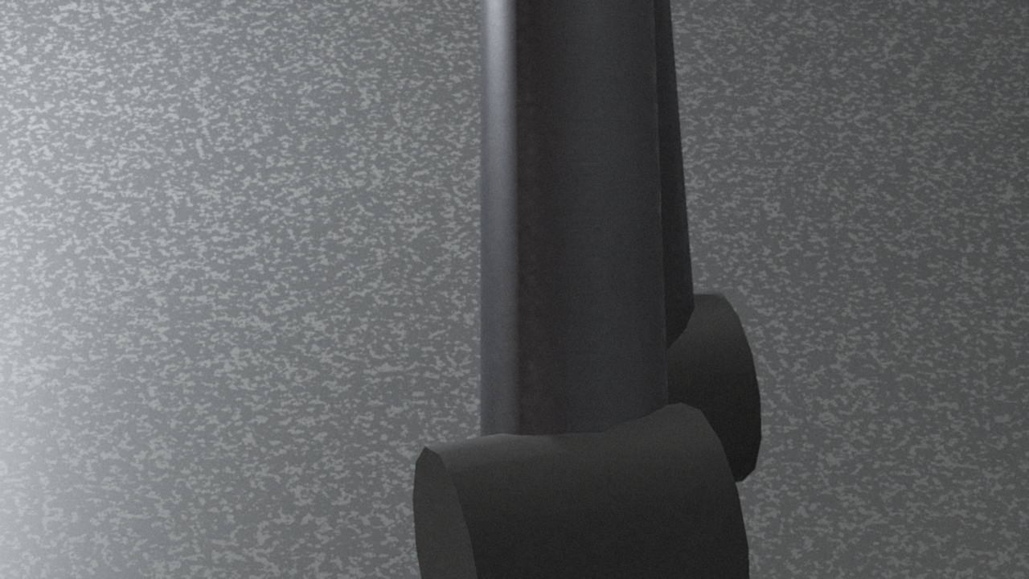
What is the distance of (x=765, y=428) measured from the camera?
1292 mm

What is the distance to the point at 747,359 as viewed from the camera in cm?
102.9

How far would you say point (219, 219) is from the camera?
4.724 ft

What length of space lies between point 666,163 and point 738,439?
4.18 inches

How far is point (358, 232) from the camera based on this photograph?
1.431 m

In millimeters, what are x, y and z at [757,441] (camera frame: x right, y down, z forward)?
(90, 57, 1034)

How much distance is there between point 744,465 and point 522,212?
0.225 meters

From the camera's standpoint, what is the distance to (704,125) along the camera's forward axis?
153.2 centimetres

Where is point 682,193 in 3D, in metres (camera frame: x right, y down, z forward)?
(0.062, -0.035, 1.029)

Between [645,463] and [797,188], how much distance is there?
2.267ft

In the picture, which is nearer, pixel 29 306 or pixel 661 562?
pixel 661 562

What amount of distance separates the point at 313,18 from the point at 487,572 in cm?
89.1

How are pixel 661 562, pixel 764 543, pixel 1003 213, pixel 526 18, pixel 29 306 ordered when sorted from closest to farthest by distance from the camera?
pixel 661 562, pixel 526 18, pixel 764 543, pixel 29 306, pixel 1003 213

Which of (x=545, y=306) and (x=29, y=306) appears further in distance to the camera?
(x=29, y=306)

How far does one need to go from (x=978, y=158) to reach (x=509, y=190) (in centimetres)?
69.5

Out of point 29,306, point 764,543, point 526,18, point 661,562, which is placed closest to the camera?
point 661,562

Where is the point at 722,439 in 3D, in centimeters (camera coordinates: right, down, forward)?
(7.7, 5.5, 102.9)

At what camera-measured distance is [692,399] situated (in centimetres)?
102.2

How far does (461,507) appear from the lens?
0.785m

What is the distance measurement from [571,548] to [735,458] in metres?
0.259

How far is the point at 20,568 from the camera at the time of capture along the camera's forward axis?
3.922 ft

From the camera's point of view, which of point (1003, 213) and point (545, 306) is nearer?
point (545, 306)

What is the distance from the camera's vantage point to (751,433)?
1.032m
